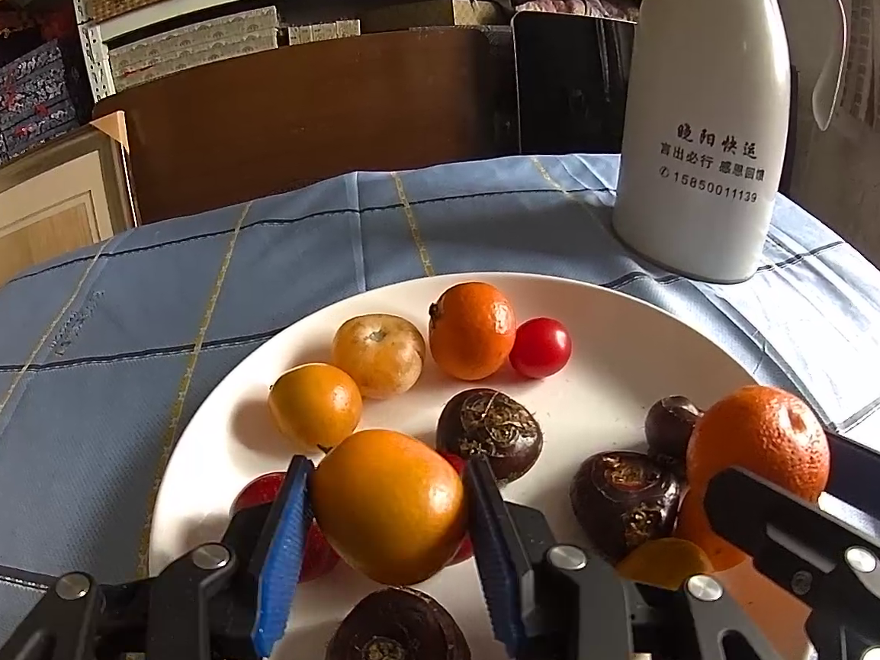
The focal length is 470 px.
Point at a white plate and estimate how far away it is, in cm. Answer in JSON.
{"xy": [637, 355], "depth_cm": 21.3}
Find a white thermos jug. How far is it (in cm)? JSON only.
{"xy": [704, 135], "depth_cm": 23.5}
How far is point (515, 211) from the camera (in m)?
0.387
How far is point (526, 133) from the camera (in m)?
0.921
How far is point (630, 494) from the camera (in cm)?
14.1
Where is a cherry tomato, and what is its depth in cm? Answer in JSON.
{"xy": [319, 558], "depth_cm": 14.1}
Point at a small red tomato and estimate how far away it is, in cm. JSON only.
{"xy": [544, 342], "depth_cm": 21.1}
